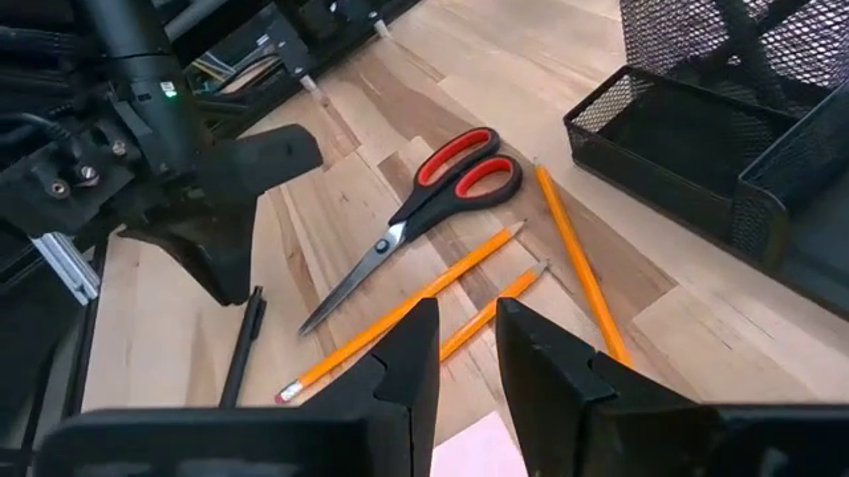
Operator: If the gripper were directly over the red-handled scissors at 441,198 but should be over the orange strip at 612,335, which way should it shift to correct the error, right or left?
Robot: right
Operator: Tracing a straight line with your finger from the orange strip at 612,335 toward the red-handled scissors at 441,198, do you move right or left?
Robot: left
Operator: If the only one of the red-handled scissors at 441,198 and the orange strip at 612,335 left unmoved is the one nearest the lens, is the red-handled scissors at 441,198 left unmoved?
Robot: no
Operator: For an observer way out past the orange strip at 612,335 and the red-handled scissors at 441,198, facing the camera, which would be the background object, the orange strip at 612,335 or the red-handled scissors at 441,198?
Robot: the orange strip
